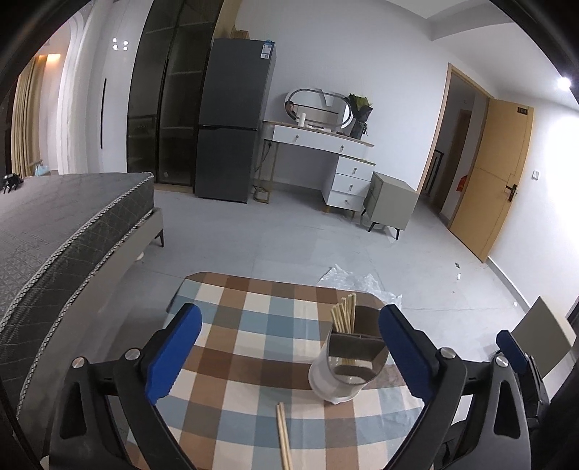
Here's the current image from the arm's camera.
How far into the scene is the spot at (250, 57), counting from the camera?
1.179 m
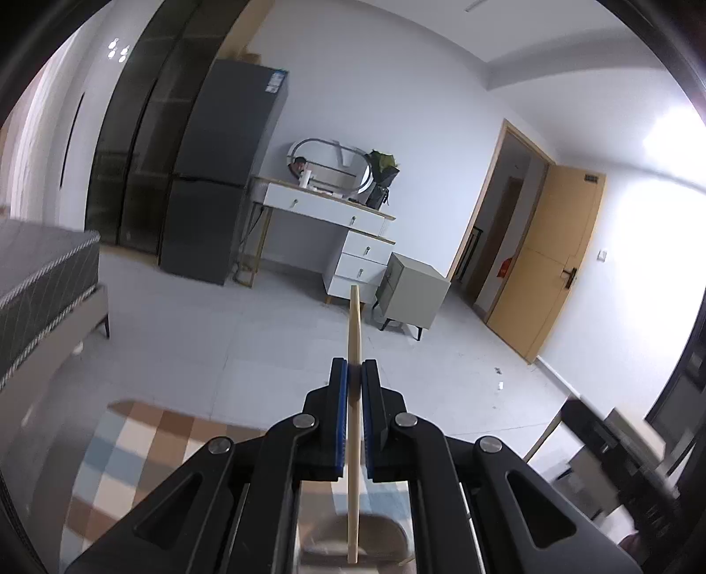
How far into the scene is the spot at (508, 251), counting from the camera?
2.894 m
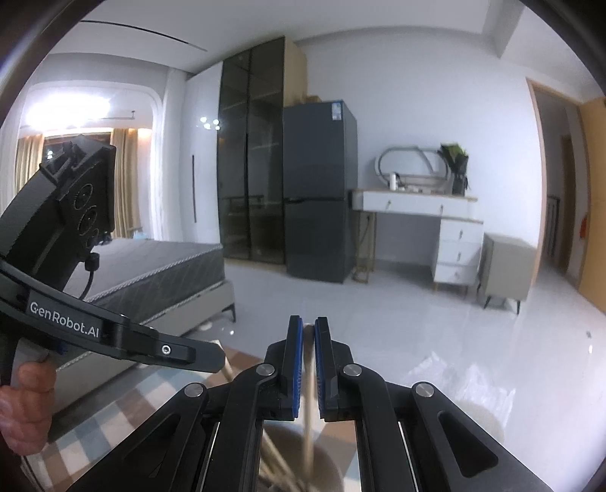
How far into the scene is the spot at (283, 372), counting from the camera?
0.077 m
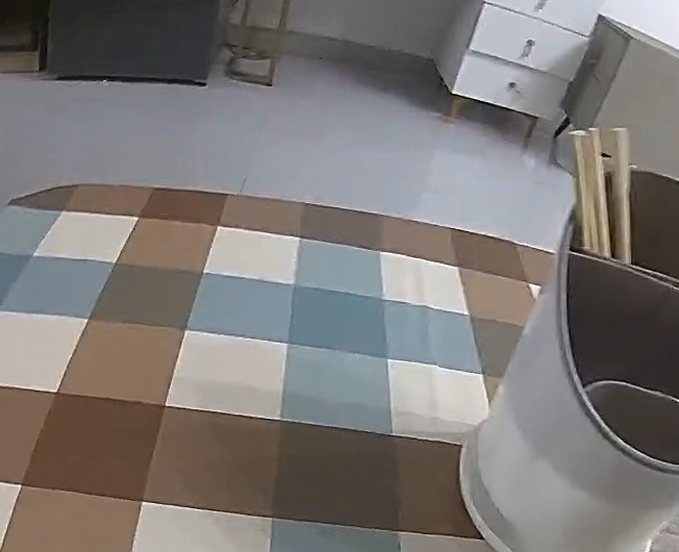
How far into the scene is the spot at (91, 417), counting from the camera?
0.311 m
